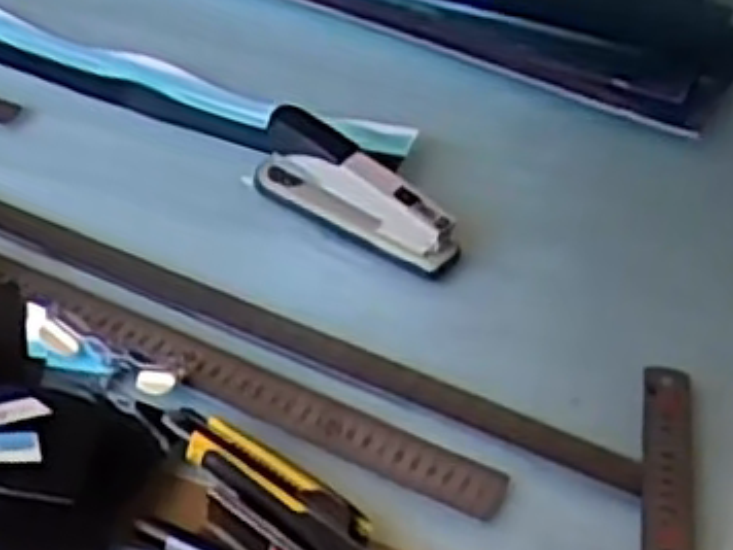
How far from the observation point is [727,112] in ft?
3.254

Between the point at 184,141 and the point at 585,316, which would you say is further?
the point at 184,141

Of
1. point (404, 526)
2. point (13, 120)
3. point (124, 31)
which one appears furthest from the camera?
point (124, 31)

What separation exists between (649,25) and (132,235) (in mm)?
499

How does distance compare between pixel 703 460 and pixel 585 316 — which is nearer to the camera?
pixel 703 460

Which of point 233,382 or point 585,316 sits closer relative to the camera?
point 233,382

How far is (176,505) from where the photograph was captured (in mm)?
639

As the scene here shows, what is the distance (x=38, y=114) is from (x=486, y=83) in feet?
1.130

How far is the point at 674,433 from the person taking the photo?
2.335 feet

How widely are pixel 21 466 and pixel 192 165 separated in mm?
319

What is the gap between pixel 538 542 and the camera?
0.652 meters

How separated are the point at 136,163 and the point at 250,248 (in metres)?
0.100

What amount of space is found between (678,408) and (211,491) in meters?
0.283

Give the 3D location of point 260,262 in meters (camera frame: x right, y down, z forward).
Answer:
(-0.074, -0.008, 0.852)

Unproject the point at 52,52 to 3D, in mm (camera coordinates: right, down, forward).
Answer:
(-246, -174, 961)

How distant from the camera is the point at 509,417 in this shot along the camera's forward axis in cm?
71.3

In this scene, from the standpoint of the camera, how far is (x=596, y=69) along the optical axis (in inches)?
39.85

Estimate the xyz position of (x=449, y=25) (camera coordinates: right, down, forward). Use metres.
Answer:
(0.068, -0.203, 1.024)

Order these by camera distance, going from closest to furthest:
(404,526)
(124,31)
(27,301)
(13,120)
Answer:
(404,526) → (27,301) → (13,120) → (124,31)

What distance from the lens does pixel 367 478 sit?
2.200 ft

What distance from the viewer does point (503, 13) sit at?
3.479 ft

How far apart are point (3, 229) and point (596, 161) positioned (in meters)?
0.444

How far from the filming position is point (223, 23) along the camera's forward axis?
3.417 feet
